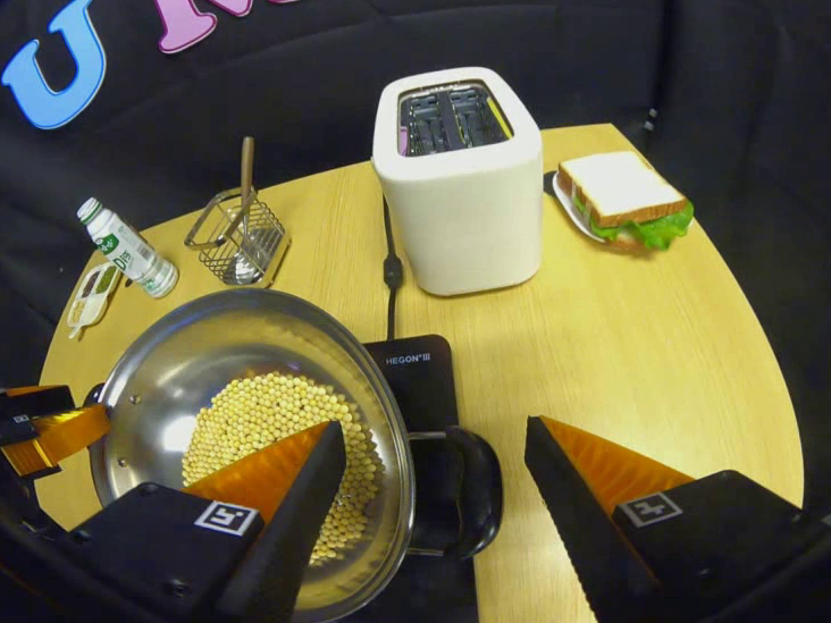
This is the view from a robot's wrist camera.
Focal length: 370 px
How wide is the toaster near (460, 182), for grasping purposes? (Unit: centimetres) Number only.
10.9
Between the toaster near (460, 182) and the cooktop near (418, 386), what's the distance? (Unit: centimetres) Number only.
16.0
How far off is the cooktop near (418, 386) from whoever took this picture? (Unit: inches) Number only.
9.6
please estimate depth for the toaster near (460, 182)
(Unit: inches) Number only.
9.0
